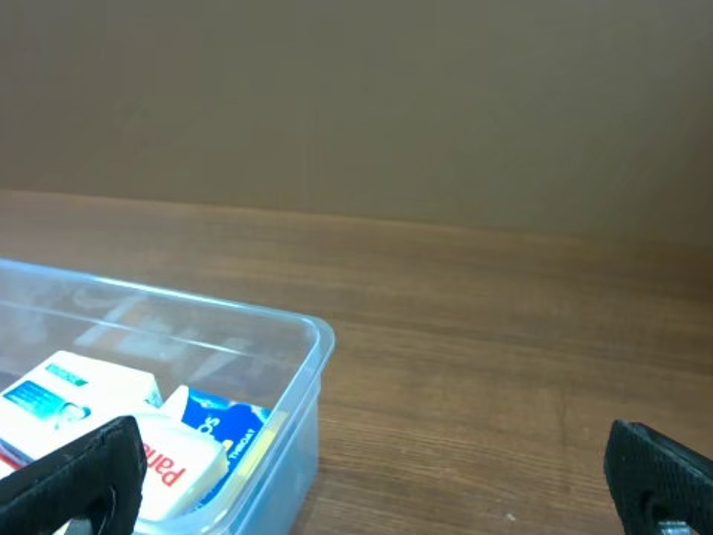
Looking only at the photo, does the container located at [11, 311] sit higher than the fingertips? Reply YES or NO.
YES
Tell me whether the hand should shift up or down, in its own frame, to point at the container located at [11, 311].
down
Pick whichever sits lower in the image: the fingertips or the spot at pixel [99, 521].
the spot at pixel [99, 521]
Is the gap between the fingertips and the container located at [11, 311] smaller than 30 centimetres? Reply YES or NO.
NO
